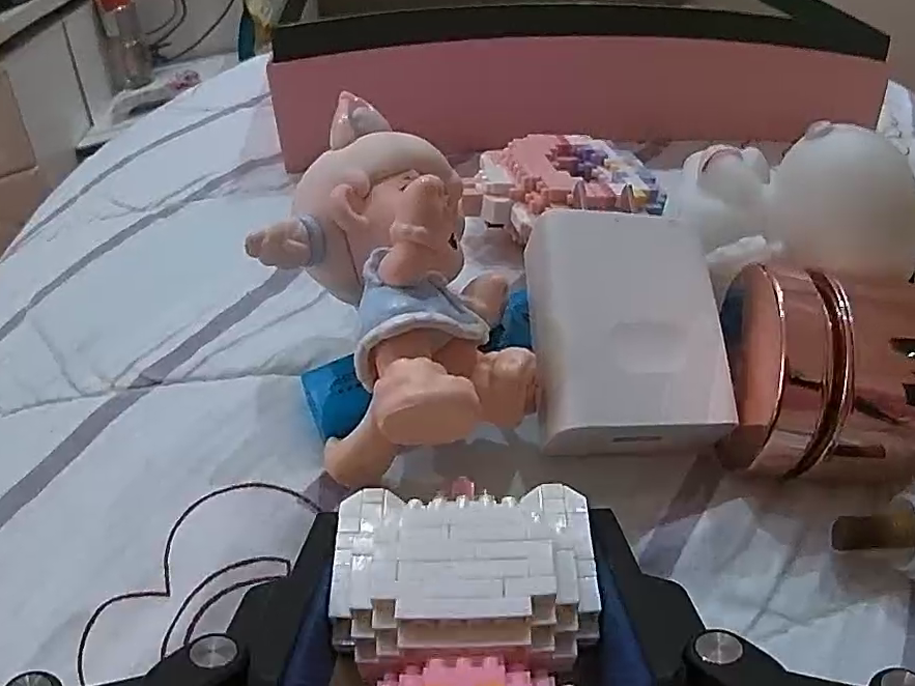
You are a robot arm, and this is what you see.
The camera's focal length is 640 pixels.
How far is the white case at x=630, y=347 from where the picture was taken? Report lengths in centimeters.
12 centimeters.
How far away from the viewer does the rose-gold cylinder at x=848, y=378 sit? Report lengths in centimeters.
10 centimeters.
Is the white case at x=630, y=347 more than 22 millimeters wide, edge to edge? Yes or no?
Yes.
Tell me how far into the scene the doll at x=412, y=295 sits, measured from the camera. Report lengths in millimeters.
116 millimeters.
